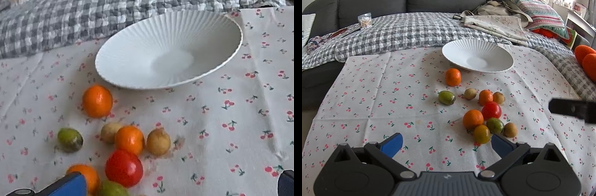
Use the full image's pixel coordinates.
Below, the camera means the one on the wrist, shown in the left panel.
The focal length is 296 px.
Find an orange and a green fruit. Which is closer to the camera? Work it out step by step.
Orange: at (97, 101), depth ≈ 35.9 cm
Green fruit: at (70, 140), depth ≈ 32.6 cm
Depths: 32.6 < 35.9
Answer: green fruit
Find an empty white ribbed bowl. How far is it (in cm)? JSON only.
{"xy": [169, 52], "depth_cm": 46.5}
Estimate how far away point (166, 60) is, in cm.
45.1
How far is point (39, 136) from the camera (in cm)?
37.3
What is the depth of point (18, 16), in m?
0.597
